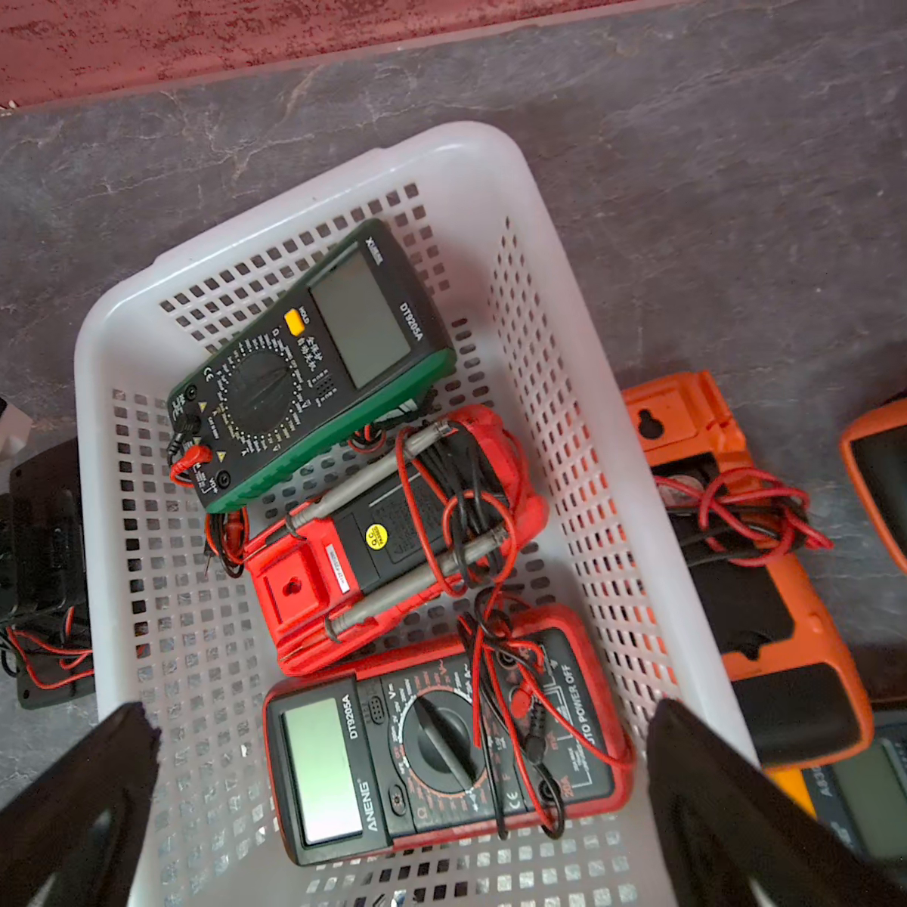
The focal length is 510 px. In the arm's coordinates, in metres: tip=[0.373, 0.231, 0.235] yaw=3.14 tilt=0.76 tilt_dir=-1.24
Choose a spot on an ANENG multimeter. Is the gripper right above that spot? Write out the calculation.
ANENG multimeter: pixel (444, 754)
Where the gripper would land: (495, 641)
Gap right in the image ≈ -0.028 m
Gap up in the image ≈ -0.051 m
Image right, in the arm's axes = (cos(yaw), sin(yaw)) = (cos(3.14), sin(3.14)) = (-1.000, 0.002)
Image up, in the arm's axes = (-sin(yaw), cos(yaw)) = (-0.002, -1.000)
Move = gap right · image right + gap up · image up = -0.028 · (-1.000, 0.002) + (-0.051) · (-0.002, -1.000) = (0.028, 0.051) m
New position = tip + move = (0.373, 0.231) + (0.028, 0.051) = (0.401, 0.282) m
Length of the move = √(0.028² + 0.051²) = 0.058 m
Lined up (within 0.02 m)? 0.058 ≥ 0.02, so no
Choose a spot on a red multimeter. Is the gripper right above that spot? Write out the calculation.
Red multimeter: pixel (382, 541)
Where the gripper would land: (495, 641)
Gap right in the image ≈ -0.056 m
Gap up in the image ≈ 0.045 m
Image right, in the arm's axes = (cos(yaw), sin(yaw)) = (cos(3.14), sin(3.14)) = (-1.000, 0.002)
Image up, in the arm's axes = (-sin(yaw), cos(yaw)) = (-0.002, -1.000)
Move = gap right · image right + gap up · image up = -0.056 · (-1.000, 0.002) + 0.045 · (-0.002, -1.000) = (0.056, -0.045) m
New position = tip + move = (0.373, 0.231) + (0.056, -0.045) = (0.429, 0.186) m
Length of the move = √(0.056² + (-0.045)²) = 0.072 m
Lined up (within 0.02 m)? 0.072 ≥ 0.02, so no
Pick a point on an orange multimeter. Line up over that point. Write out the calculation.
Orange multimeter: pixel (750, 565)
Where the gripper would land: (495, 641)
Gap right in the image ≈ 0.110 m
Gap up in the image ≈ 0.033 m
Image right, in the arm's axes = (cos(yaw), sin(yaw)) = (cos(3.14), sin(3.14)) = (-1.000, 0.002)
Image up, in the arm's axes = (-sin(yaw), cos(yaw)) = (-0.002, -1.000)
Move = gap right · image right + gap up · image up = 0.110 · (-1.000, 0.002) + 0.033 · (-0.002, -1.000) = (-0.110, -0.033) m
New position = tip + move = (0.373, 0.231) + (-0.110, -0.033) = (0.263, 0.198) m
Length of the move = √((-0.110)² + (-0.033)²) = 0.115 m
Lined up already (within 0.02 m)? 0.115 ≥ 0.02, so no
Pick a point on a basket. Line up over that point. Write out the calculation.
Basket: pixel (577, 376)
Where the gripper would land: (495, 641)
Gap right in the image ≈ 0.043 m
Gap up in the image ≈ 0.104 m
Image right, in the arm's axes = (cos(yaw), sin(yaw)) = (cos(3.14), sin(3.14)) = (-1.000, 0.002)
Image up, in the arm's axes = (-sin(yaw), cos(yaw)) = (-0.002, -1.000)
Move = gap right · image right + gap up · image up = 0.043 · (-1.000, 0.002) + 0.104 · (-0.002, -1.000) = (-0.043, -0.104) m
New position = tip + move = (0.373, 0.231) + (-0.043, -0.104) = (0.330, 0.127) m
Length of the move = √((-0.043)² + (-0.104)²) = 0.113 m
Lined up already (within 0.02 m)? 0.113 ≥ 0.02, so no
